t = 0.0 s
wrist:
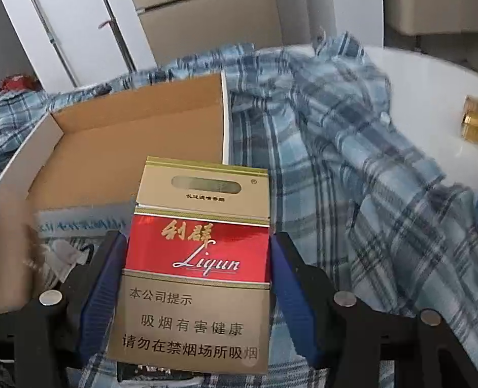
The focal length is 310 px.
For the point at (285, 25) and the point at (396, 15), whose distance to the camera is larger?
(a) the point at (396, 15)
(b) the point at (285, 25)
b
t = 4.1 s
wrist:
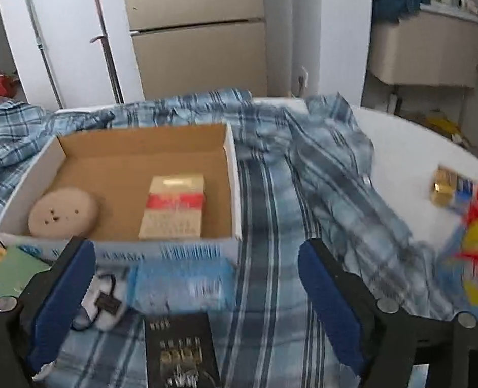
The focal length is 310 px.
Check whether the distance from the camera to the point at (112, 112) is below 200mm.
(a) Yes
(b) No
b
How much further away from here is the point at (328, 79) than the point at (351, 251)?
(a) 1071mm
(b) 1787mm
a
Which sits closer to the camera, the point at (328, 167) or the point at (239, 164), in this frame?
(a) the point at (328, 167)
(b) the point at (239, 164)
a
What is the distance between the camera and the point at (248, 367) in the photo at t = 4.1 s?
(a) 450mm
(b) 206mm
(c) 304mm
b
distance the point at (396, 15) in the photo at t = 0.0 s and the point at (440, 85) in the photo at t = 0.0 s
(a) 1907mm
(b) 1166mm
b
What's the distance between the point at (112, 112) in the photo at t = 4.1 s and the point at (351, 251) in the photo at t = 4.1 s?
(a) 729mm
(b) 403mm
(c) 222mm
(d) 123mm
b
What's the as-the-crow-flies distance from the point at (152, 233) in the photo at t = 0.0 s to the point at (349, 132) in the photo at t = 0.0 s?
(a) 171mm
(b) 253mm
a
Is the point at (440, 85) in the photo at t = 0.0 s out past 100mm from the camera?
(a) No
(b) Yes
b
